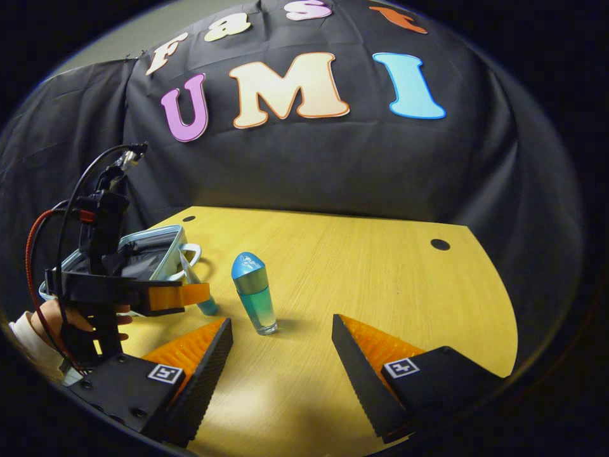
More than 30 cm between the camera and the open suitcase @ x=153, y=253? Return JSON.

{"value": true}

Which is at a greater distance from the camera, the point at x=275, y=163 or the point at x=419, y=188? Return JSON.

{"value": "point at x=275, y=163"}

What's the distance between the open suitcase @ x=153, y=253 and the point at x=150, y=159? Answer in centimetres. No need to be exact. Return JSON.

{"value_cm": 67}

